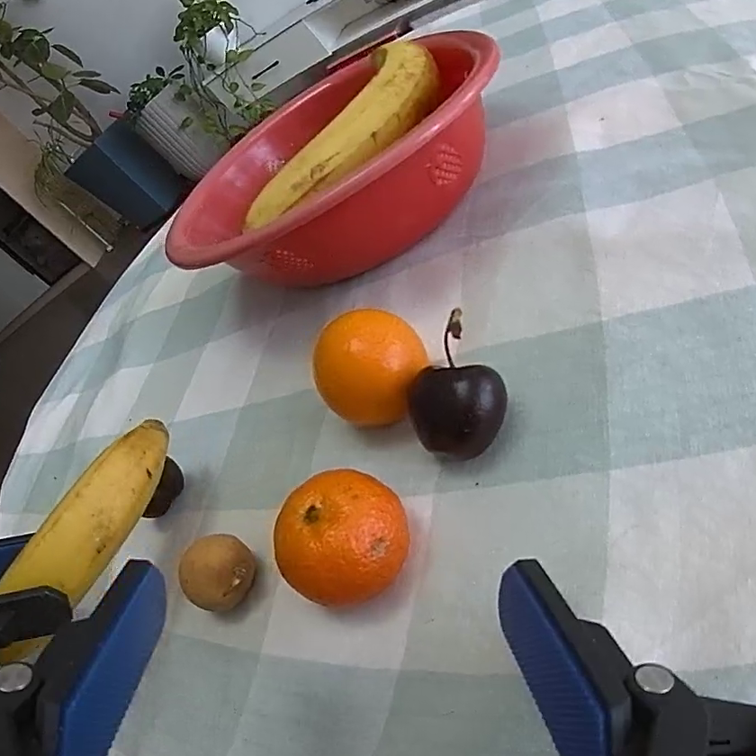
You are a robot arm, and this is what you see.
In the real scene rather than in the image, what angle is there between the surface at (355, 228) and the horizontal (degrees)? 66
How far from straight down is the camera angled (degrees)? 51
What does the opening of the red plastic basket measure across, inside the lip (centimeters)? 18
